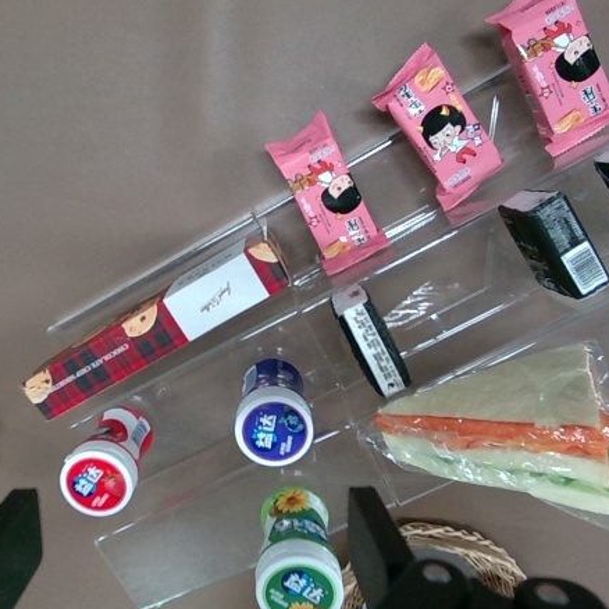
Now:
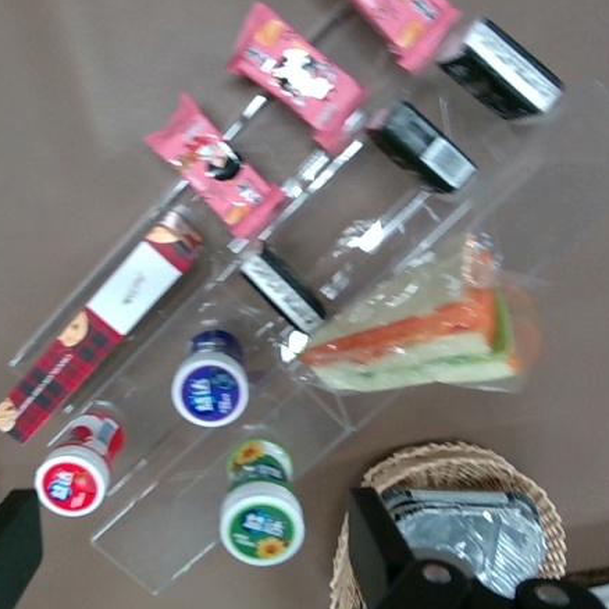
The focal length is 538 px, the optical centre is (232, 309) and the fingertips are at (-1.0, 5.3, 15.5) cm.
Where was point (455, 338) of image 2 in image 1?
[569, 459]
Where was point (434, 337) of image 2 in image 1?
[544, 450]
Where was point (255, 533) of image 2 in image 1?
[292, 594]
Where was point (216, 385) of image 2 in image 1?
[283, 425]
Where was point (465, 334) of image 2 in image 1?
[583, 459]
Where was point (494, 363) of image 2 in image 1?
out of view
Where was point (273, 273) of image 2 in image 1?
[371, 326]
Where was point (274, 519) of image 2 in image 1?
[316, 585]
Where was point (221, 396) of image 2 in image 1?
[286, 438]
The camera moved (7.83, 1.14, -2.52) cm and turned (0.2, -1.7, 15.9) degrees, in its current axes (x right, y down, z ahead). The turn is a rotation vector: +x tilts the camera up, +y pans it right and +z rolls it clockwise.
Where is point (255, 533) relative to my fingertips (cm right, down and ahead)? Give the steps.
In image 1: (292, 594)
Lens distortion: small
Corrected for the turn = (292, 594) rotated by (-0.2, 1.7, -15.9) degrees = (385, 568)
Disparity in x = 385 - 255 = 130 px
Pixels from centre = 385 - 232 = 153 px
Depth = (focal length × move right - pixels from centre × move ahead) / disparity = (538 × 7.83 - 153 × (-2.52)) / 130 = (4212.54 - (-385.56)) / 130 = 4598.1 / 130 = 35.4 cm
Right of the camera = (x - centre x) × depth / focal length = (255 - 232) × 35.4 / 538 = 1.5 cm
Down from the camera = (y - centre y) × depth / focal length = (533 - 309) × 35.4 / 538 = 14.7 cm
Offset = (right, down, depth) - fingertips = (1.5, 14.7, 35.4) - (-1.0, 5.3, 15.5) = (2.5, 9.4, 19.9) cm
Between the fingers? no
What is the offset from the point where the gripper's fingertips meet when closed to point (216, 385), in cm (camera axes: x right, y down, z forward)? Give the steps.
In image 1: (283, 425)
Lens distortion: small
Corrected for the turn = (283, 425) rotated by (-0.2, 1.7, -15.9) degrees = (329, 407)
Disparity in x = 329 - 216 = 113 px
Pixels from centre = 329 - 232 = 97 px
Depth = (focal length × move right - pixels from centre × move ahead) / disparity = (538 × 7.83 - 97 × (-2.52)) / 113 = (4212.54 - (-244.44)) / 113 = 4456.98 / 113 = 39.4 cm
Right of the camera = (x - centre x) × depth / focal length = (216 - 232) × 39.4 / 538 = -1.2 cm
Down from the camera = (y - centre y) × depth / focal length = (385 - 309) × 39.4 / 538 = 5.6 cm
Offset = (right, down, depth) - fingertips = (-1.2, 5.6, 39.4) - (-1.0, 5.3, 15.5) = (-0.2, 0.3, 23.9) cm
Between the fingers? no
